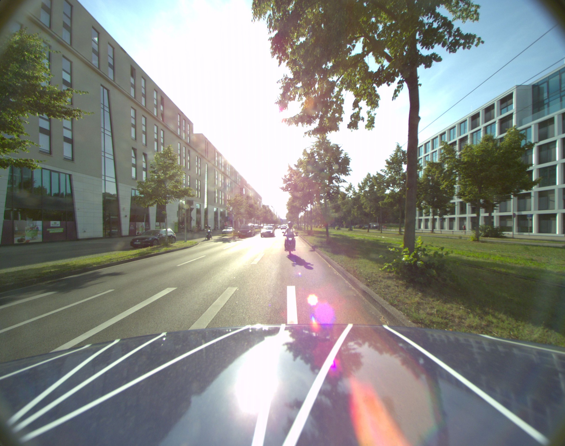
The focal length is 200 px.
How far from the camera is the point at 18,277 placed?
6720mm

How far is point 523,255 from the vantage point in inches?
389

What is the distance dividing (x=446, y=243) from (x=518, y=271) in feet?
33.1

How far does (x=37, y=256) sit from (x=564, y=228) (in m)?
54.9

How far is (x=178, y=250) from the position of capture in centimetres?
1369

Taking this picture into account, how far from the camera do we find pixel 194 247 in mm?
16275

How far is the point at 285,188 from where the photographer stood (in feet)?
80.5

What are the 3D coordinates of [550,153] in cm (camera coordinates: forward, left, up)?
(2850, -3831, 1023)

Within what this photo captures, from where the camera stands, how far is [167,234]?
48.6 feet

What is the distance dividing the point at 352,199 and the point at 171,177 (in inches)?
1448

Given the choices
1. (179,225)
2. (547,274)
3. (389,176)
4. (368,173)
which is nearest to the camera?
(547,274)

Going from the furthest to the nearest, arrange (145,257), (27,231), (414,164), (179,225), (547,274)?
(179,225)
(27,231)
(145,257)
(547,274)
(414,164)

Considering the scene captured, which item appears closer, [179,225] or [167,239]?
[167,239]

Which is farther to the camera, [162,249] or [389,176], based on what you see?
[389,176]

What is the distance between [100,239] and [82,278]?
70.8 ft

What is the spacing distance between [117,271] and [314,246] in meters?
10.2

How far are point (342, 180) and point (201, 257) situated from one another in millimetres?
10799

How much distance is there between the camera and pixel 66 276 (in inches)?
266

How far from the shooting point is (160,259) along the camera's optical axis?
10894mm

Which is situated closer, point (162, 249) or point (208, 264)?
point (208, 264)

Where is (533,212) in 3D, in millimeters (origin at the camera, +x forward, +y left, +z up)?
(30132, -37963, 2022)

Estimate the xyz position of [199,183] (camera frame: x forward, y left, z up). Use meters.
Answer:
(49.10, 20.85, 10.31)

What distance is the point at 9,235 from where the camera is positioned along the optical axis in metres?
15.8
